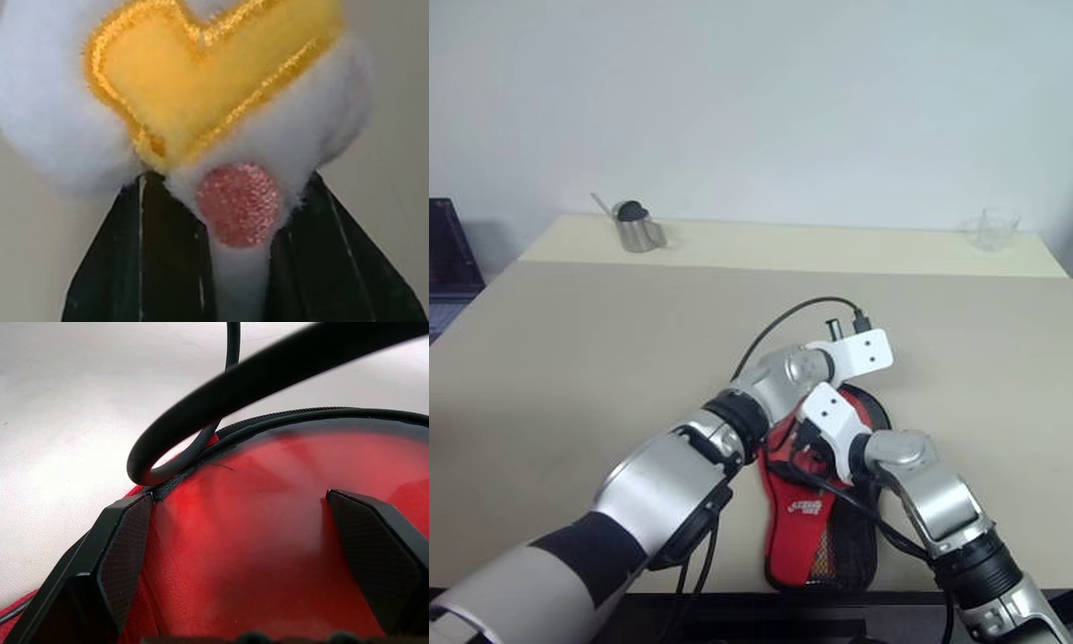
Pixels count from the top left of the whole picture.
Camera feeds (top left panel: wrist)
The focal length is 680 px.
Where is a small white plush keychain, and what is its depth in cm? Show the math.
Pixel: (172, 38)
Edges: (6, 3), (337, 154)
Size in the image = √((337 - 6)² + (154 - 3)²) = 364 px
Physical size ≈ 4.2 cm
Depth = focal length × physical size / size in the image = 680 × 4.2 / 364 = 7.8 cm
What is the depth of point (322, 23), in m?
0.07
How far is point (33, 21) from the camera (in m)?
0.08
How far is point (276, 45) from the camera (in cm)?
7.1
